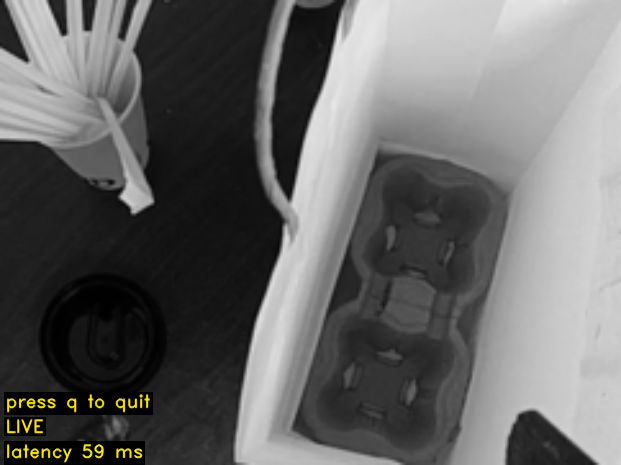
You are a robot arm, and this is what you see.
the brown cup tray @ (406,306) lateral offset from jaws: Right by 0.06 m.
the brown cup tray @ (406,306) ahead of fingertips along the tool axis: 0.23 m.
